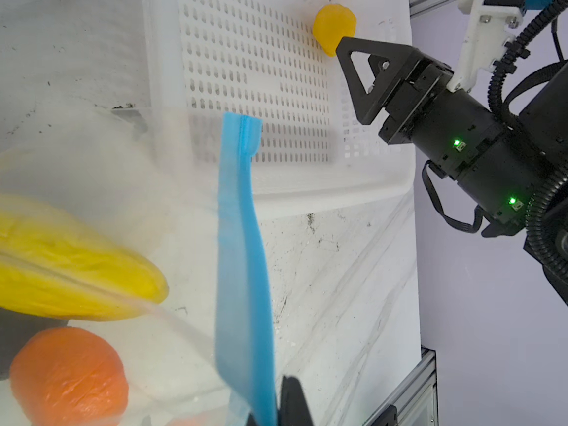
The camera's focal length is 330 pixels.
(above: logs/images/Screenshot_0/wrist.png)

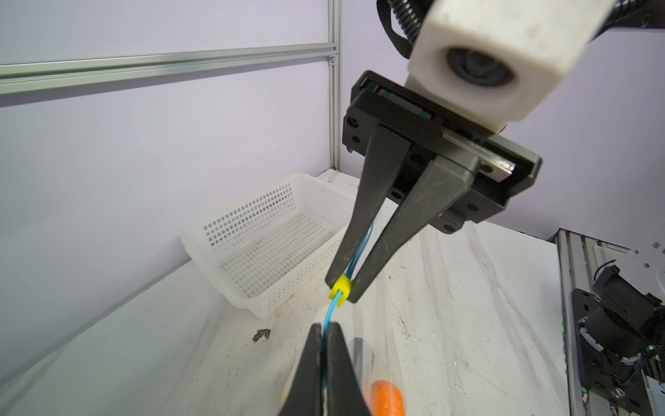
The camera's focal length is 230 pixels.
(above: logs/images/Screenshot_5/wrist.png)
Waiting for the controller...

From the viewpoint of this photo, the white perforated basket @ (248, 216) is 23.3 in away.
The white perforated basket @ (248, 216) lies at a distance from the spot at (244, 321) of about 9.3 in.
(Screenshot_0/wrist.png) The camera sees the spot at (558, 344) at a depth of 24.6 in.
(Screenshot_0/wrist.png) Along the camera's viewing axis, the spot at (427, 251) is 29.9 in out.
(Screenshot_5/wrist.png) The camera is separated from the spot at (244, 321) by 17.5 in.
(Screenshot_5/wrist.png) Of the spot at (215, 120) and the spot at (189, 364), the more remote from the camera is the spot at (215, 120).
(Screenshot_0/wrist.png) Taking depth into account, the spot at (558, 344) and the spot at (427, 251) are 10.7 in apart.
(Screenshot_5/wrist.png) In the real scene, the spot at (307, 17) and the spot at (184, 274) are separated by 27.4 in, point to point.
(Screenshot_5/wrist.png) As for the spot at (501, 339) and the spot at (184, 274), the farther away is the spot at (184, 274).
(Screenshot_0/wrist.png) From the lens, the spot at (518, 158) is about 9.8 in away.
